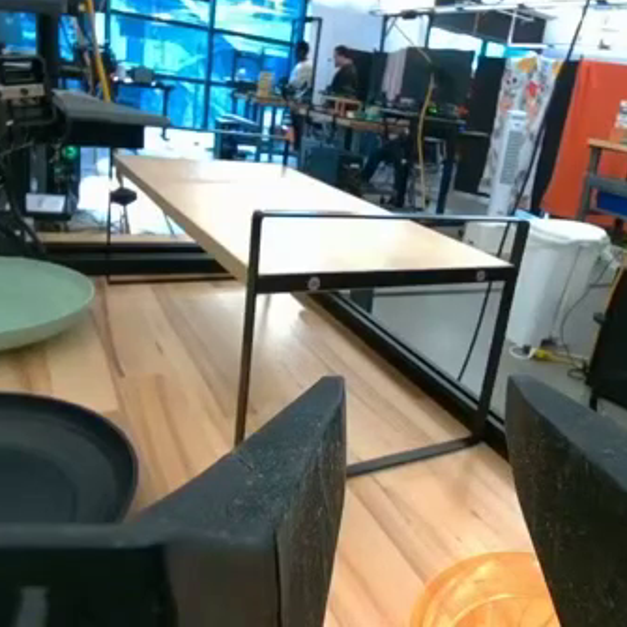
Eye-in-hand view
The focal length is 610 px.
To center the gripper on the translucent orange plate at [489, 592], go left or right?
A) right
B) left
A
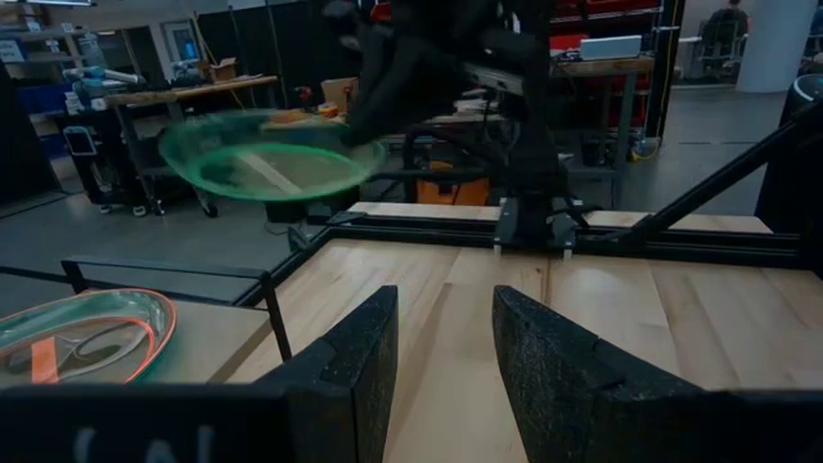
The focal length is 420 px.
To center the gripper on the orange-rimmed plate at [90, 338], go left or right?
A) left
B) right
A
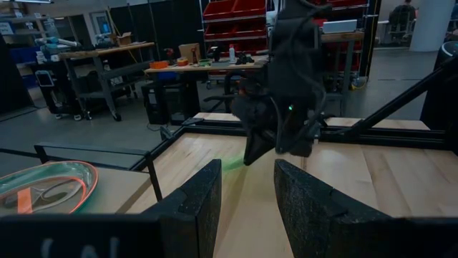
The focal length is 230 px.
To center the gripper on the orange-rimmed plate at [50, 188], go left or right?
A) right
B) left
B
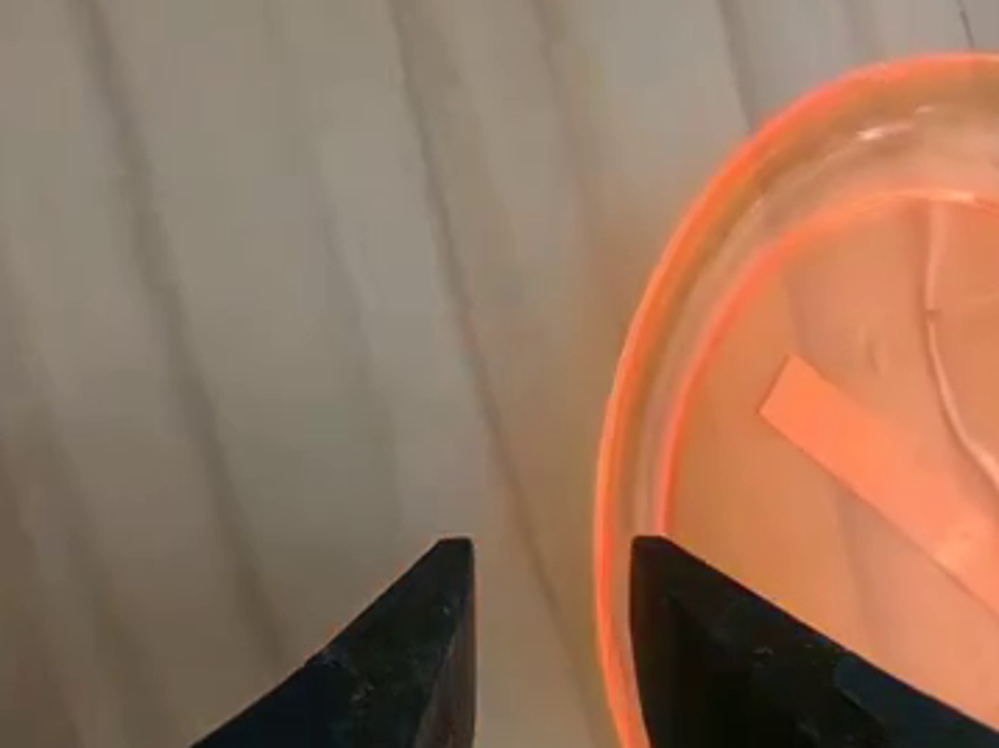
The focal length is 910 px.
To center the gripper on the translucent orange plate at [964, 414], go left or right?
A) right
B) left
A
